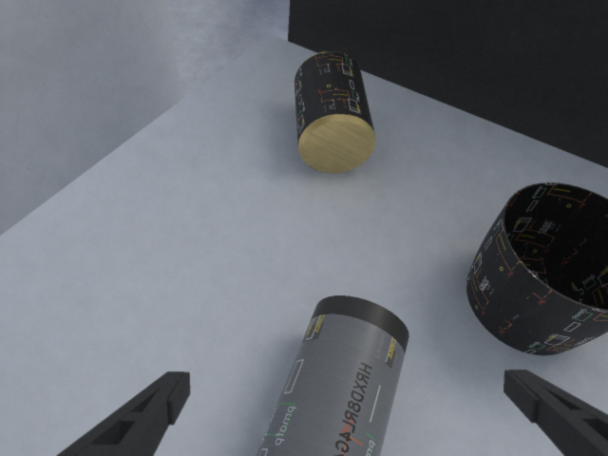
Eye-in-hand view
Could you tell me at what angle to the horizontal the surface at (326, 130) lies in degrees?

90

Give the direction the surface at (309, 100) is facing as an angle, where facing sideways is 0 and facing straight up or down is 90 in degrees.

43

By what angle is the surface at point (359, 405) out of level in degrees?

21

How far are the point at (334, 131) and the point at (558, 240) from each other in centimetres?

22

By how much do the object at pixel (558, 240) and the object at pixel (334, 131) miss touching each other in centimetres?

13

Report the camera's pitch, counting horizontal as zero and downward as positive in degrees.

52

